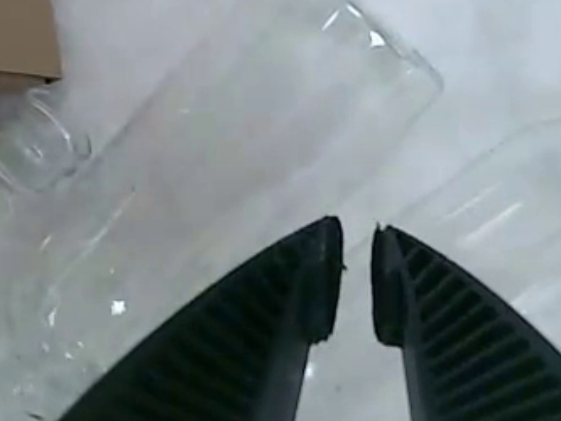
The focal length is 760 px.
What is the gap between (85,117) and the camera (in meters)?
0.19

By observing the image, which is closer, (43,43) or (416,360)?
(416,360)

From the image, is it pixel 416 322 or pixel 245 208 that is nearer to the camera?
pixel 416 322

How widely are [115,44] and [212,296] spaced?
3.59 inches

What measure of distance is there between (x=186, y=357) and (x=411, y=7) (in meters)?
0.10

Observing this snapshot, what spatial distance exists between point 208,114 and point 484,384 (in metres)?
0.11

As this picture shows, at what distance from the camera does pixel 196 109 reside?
0.18m

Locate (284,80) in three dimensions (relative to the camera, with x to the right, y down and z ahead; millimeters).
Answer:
(1, -30, 178)

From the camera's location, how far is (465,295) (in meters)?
0.12

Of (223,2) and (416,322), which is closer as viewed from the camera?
(416,322)

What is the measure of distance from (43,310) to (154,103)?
57 millimetres

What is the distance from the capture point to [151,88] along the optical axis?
18.6cm

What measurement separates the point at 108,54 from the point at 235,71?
0.03 meters

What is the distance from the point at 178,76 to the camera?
7.25 inches

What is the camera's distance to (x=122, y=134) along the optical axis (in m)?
0.19

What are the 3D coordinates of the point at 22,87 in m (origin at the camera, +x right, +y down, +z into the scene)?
(-0.059, -0.029, 0.187)

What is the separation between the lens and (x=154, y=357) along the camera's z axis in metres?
0.10

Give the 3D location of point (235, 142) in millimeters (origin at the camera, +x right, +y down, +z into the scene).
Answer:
(-10, -16, 183)

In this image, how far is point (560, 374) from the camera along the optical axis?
97 mm

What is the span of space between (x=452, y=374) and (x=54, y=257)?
121 millimetres

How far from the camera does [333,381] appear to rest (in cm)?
18.3
